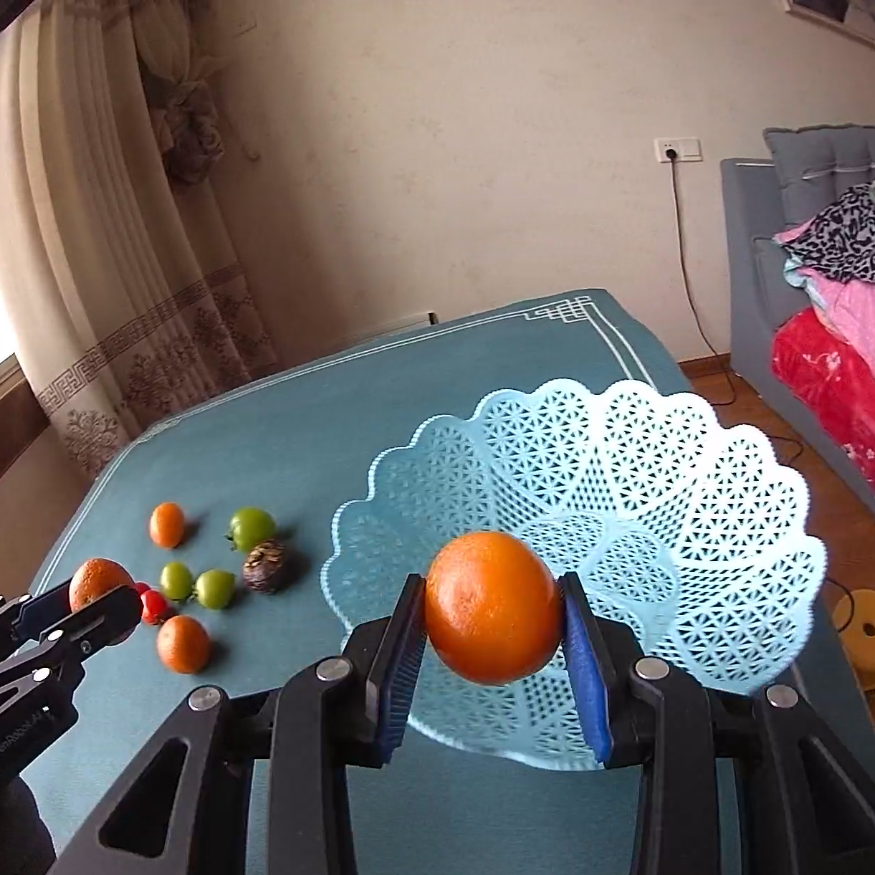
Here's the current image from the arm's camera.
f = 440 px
Operator: In image coordinates, is the orange near (494, 622) located right or left of the pale blue lattice plastic basket near (677, 515)?
Robot: left
Operator: Is the orange near (494, 622) a place that the pale blue lattice plastic basket near (677, 515) reaches by moving closer to the camera or farther from the camera?
Robot: closer
Operator: Quick check: is the orange near (494, 622) too wide for fingers that open to 2.4 in?
Robot: no
